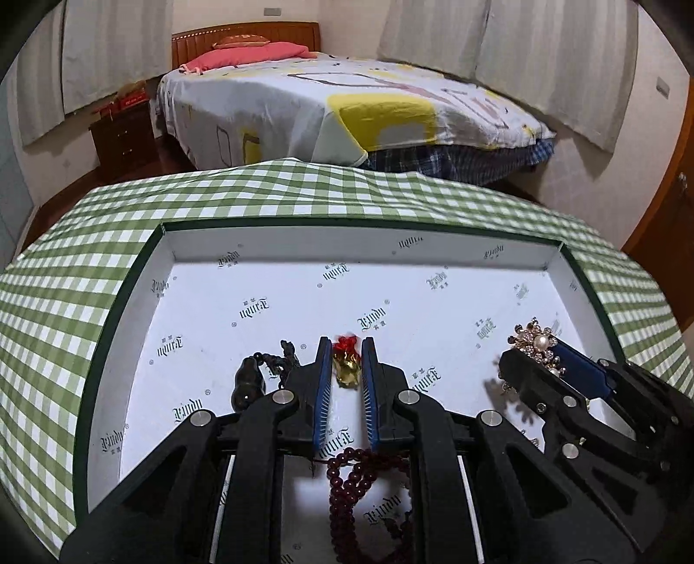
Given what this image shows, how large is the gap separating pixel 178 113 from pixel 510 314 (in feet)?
4.54

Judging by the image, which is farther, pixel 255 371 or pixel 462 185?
pixel 462 185

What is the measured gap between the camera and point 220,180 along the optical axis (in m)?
0.25

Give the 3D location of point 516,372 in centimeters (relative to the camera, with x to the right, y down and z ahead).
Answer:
(8.2, 4.4, 10.4)

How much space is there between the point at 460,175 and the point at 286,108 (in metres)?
0.45

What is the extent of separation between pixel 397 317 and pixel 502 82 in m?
1.58

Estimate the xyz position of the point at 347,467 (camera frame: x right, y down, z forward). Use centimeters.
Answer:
(0.0, 8.4, 9.9)

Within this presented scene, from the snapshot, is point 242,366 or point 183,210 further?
point 183,210

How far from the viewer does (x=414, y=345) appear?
145mm

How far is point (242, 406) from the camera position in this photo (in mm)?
104

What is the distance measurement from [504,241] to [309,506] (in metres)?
0.21

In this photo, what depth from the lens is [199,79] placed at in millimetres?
656

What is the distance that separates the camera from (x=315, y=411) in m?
0.07

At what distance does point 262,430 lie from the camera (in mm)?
62

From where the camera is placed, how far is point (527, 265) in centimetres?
19.4

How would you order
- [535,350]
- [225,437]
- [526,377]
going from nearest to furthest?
1. [225,437]
2. [526,377]
3. [535,350]

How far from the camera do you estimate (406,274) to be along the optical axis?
0.587 ft

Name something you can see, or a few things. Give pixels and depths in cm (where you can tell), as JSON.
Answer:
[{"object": "red tassel knot", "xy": [346, 343], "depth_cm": 13.5}, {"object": "dark cord", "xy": [289, 355]}, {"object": "tabletop", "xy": [304, 187], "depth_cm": 25.9}]
